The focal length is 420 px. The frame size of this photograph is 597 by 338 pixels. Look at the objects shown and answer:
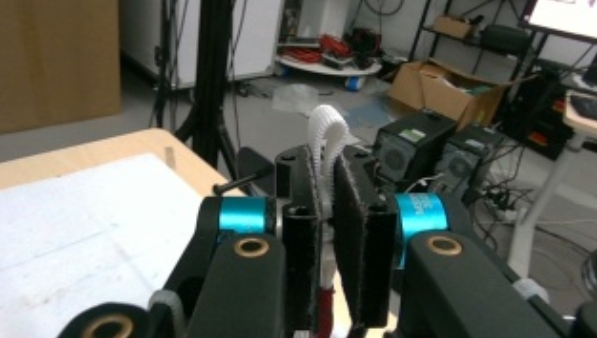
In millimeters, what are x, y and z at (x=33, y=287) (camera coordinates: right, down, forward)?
(-252, 112, 380)

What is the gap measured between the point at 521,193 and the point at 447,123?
578 millimetres

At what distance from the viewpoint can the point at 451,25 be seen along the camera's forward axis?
2.73m

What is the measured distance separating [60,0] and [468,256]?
190.9 centimetres

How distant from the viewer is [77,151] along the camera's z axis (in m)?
0.60

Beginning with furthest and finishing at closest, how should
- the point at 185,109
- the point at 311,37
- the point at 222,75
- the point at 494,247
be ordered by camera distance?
the point at 311,37
the point at 185,109
the point at 494,247
the point at 222,75

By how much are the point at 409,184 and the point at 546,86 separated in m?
1.29

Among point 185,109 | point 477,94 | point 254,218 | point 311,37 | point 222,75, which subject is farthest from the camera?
point 311,37

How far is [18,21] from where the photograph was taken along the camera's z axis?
4.980 ft

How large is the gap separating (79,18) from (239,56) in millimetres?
902

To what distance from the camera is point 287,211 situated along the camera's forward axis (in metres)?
0.09

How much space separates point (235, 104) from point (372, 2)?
61.35 inches

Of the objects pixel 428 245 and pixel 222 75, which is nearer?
pixel 428 245

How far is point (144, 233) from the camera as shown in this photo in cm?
46.6

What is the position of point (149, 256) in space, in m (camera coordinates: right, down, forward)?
(-0.161, 0.095, 0.441)

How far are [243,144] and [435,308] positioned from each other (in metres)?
1.97

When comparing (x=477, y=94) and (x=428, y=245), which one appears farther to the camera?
(x=477, y=94)

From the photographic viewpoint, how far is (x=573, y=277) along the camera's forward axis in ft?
5.20

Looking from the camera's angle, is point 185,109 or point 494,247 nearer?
point 494,247

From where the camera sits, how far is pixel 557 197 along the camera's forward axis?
2.09m

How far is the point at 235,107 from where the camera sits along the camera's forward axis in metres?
2.29

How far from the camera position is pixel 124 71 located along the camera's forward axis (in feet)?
7.97

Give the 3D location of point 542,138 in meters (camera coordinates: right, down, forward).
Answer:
(1.412, -0.178, 2.465)
